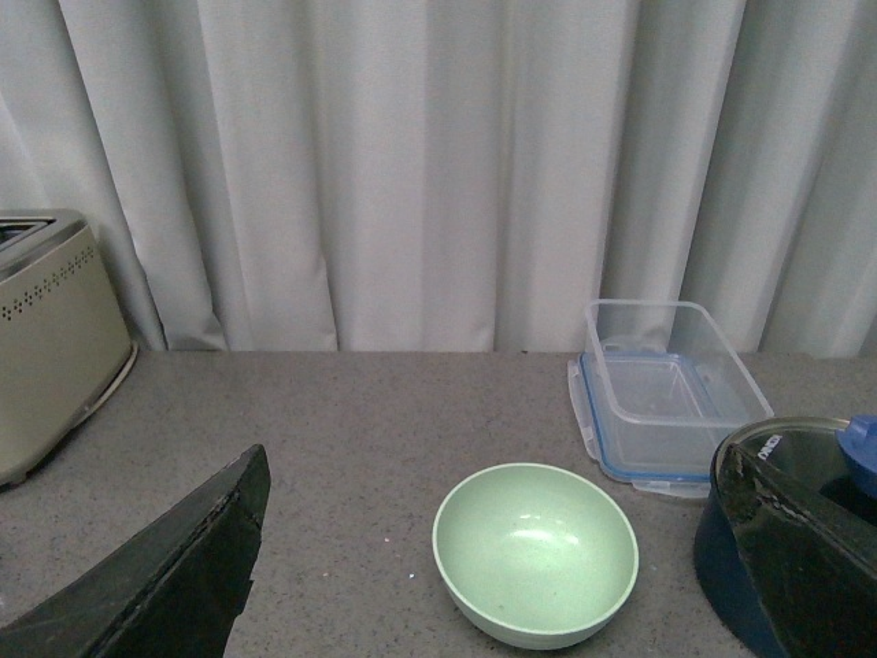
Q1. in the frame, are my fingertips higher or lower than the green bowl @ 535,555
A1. Higher.

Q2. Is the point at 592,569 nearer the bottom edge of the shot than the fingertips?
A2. Yes.

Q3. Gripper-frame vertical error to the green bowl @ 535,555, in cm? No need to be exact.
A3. 28 centimeters down.

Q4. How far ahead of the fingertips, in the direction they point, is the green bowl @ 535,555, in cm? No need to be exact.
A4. 20 centimeters.

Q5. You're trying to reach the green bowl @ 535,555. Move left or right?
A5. Right.

